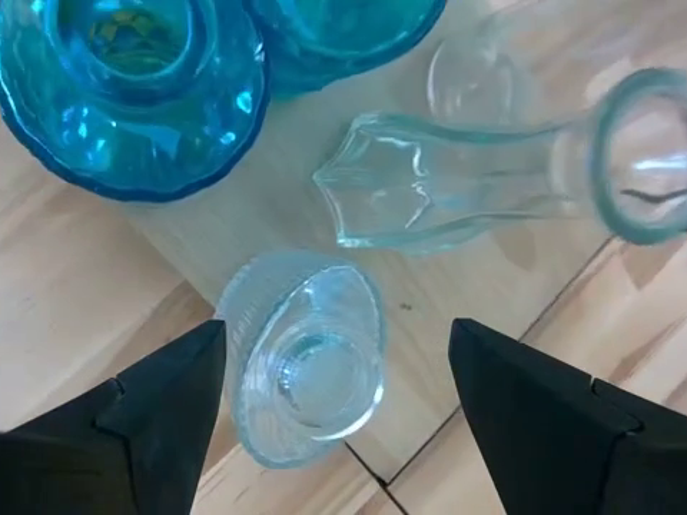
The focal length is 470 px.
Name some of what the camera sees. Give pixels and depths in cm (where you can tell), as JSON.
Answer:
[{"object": "ribbed clear vase", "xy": [307, 358]}, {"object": "shelf", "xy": [206, 236], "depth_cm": 19.3}]

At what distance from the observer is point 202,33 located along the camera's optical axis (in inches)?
3.62

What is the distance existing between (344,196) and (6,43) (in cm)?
14.5

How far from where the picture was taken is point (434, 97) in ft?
0.746

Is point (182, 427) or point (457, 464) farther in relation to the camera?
point (457, 464)

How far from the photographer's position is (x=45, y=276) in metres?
0.208

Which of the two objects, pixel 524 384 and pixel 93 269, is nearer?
pixel 524 384

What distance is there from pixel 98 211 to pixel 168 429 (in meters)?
0.179

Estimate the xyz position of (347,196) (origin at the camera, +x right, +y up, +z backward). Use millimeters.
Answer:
(1, 28, -215)

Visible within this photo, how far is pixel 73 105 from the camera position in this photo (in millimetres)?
91

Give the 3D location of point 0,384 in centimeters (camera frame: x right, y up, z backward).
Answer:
(-16.3, -6.0, -20.5)

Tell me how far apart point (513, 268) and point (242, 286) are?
0.477 feet

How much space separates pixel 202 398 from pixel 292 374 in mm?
58

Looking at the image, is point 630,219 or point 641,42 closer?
point 630,219

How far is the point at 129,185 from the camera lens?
10.4 cm

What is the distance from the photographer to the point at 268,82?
115 mm

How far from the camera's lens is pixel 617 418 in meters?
0.065

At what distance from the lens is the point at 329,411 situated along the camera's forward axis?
5.74 inches
